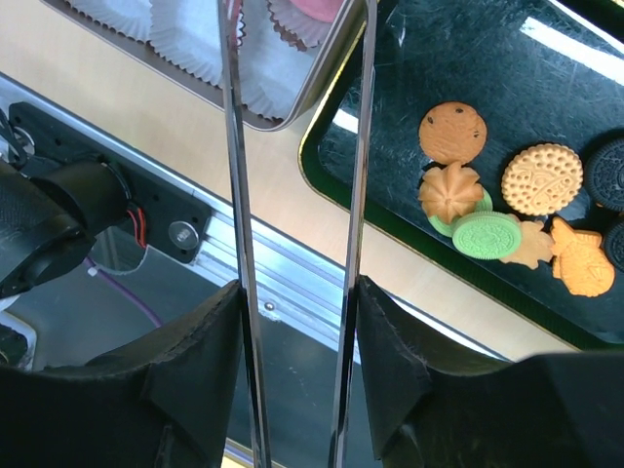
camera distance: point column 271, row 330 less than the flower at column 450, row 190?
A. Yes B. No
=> B
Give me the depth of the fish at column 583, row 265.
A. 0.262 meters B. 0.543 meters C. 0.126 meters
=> A
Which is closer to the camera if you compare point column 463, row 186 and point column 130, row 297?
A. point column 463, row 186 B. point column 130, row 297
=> A
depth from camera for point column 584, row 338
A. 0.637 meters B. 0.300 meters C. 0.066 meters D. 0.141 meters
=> B
